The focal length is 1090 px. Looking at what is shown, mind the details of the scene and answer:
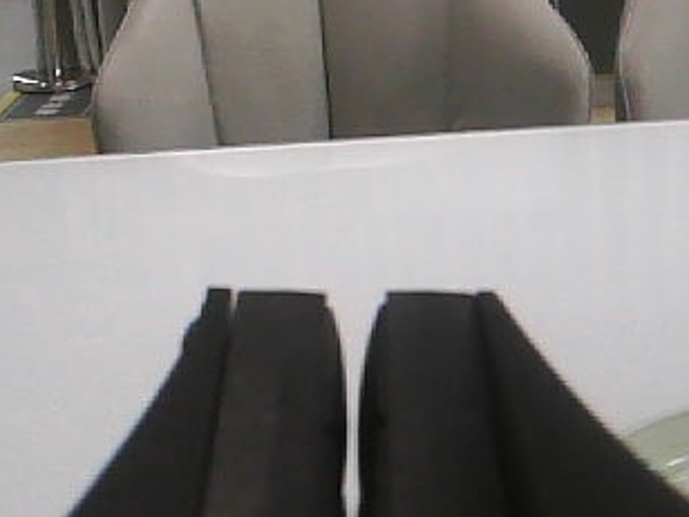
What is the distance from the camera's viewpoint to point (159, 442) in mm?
89

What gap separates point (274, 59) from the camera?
1124 millimetres

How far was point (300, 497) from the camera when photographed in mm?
85

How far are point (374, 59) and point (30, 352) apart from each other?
0.63 m

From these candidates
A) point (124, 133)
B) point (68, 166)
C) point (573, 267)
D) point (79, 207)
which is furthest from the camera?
point (124, 133)

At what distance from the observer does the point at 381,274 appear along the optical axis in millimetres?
651

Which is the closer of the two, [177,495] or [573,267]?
[177,495]

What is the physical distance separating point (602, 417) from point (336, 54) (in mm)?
711

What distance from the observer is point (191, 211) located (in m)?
0.76

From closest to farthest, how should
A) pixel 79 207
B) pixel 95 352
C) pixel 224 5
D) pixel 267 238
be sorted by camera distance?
pixel 95 352 < pixel 267 238 < pixel 79 207 < pixel 224 5

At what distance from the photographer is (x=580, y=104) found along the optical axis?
105.3 cm

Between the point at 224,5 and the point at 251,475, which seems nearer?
the point at 251,475

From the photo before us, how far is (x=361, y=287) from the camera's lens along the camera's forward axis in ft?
2.09

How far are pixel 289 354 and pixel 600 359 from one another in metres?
0.47

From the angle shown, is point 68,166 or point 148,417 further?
point 68,166

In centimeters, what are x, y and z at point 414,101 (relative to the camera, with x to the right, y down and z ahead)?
(7.4, -16.2, 113.2)

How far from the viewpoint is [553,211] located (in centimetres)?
72.3

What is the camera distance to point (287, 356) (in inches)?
4.00

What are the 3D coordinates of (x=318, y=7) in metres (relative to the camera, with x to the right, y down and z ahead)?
(-0.028, -0.265, 1.141)

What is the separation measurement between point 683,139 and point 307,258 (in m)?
0.34

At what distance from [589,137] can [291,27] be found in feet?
1.30

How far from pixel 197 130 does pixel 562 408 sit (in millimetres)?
1013

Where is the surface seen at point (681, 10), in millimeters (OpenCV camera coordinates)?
(349, -256, 1112)
